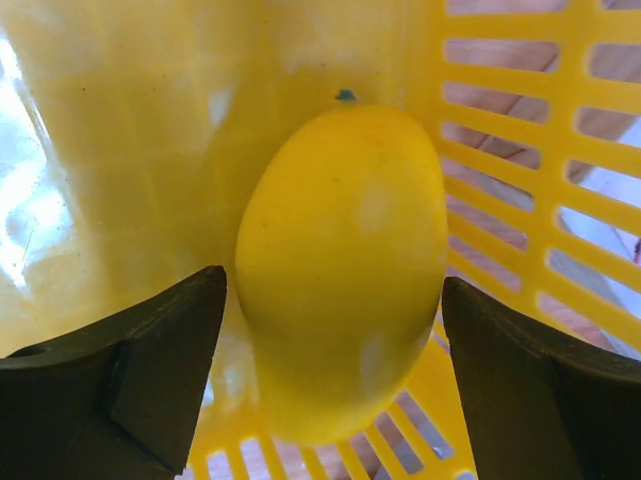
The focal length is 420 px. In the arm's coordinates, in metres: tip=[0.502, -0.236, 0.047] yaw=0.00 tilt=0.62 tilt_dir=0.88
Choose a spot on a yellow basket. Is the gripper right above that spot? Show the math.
Yellow basket: pixel (148, 90)
Spot straight below the gripper: (331, 280)
Offset right in the image ≈ -0.051 m
Offset up in the image ≈ 0.064 m
Image right, in the arm's axes = (cos(yaw), sin(yaw)) = (cos(0.00), sin(0.00)) = (1.000, 0.000)
Image up, in the arm's axes = (-sin(yaw), cos(yaw)) = (0.000, 1.000)
Move = offset right × image right + offset up × image up = -0.051 × (1.000, 0.000) + 0.064 × (0.000, 1.000) = (-0.051, 0.064) m
Target = tip + move = (0.502, -0.236) + (-0.051, 0.064) = (0.451, -0.172) m
Distance to move = √((-0.051)² + 0.064²) = 0.082 m
Lined up (within 0.02 m)? 0.082 ≥ 0.02, so no
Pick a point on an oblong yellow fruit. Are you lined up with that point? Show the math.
Oblong yellow fruit: pixel (342, 241)
Spot straight below the gripper: (331, 280)
Offset right in the image ≈ -0.010 m (measured parallel to the ground, though from here the point appears right of the landing spot)
Offset up in the image ≈ 0.030 m
Image right, in the arm's axes = (cos(yaw), sin(yaw)) = (cos(0.00), sin(0.00)) = (1.000, 0.000)
Image up, in the arm's axes = (-sin(yaw), cos(yaw)) = (0.000, 1.000)
Move = offset right × image right + offset up × image up = -0.010 × (1.000, 0.000) + 0.030 × (0.000, 1.000) = (-0.010, 0.030) m
Target = tip + move = (0.502, -0.236) + (-0.010, 0.030) = (0.492, -0.206) m
Distance to move = √((-0.010)² + 0.030²) = 0.032 m
Lined up (within 0.02 m)? 0.032 ≥ 0.02, so no
